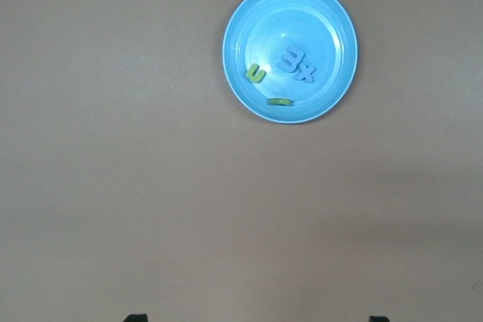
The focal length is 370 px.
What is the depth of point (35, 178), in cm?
62.5
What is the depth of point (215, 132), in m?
0.60
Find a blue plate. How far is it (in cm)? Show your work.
Position in the image: (290, 40)
Edges: (223, 51), (357, 51)
Apparent span = 357 - 223 = 134 px
Physical span ≈ 19.8 cm
Depth = focal length × physical span / apparent span = 370 × 19.8 / 134 = 54.7 cm
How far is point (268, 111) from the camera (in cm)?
57.5
